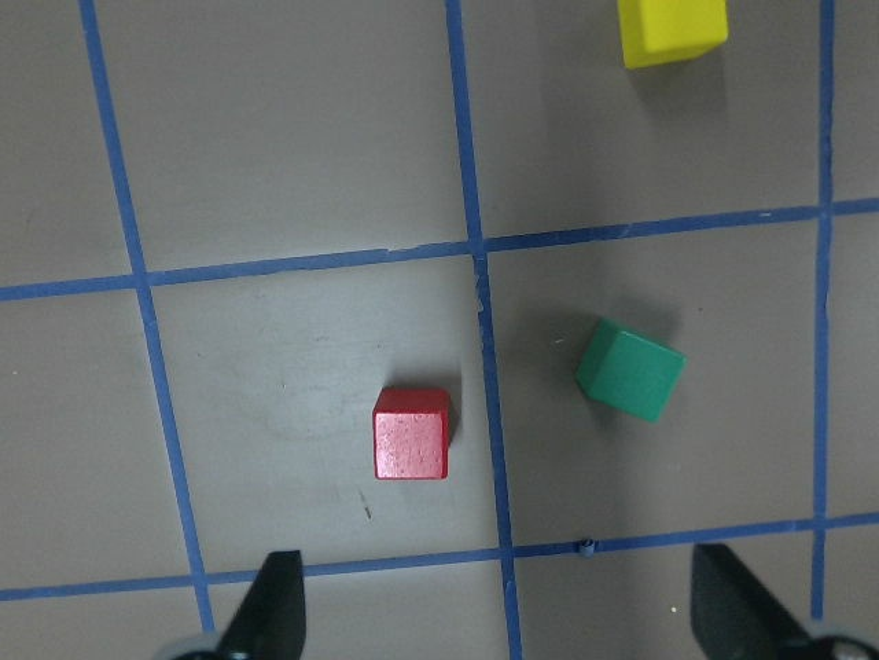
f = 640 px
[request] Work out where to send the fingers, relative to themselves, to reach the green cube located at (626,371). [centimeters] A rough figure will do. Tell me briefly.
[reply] Travel 10 centimeters to the right, 0 centimeters up and 25 centimeters forward.
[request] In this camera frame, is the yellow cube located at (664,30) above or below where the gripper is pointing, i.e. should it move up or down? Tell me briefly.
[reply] Up, in the image.
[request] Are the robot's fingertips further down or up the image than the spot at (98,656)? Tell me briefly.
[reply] The robot's fingertips are further up in the image.
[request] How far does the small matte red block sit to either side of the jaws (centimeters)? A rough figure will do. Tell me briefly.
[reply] About 4 centimeters to the left, I think.
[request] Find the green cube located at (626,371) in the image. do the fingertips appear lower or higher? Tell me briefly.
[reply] The fingertips are lower in the image.
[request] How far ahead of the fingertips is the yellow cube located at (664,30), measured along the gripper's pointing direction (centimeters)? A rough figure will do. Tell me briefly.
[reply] About 24 centimeters.
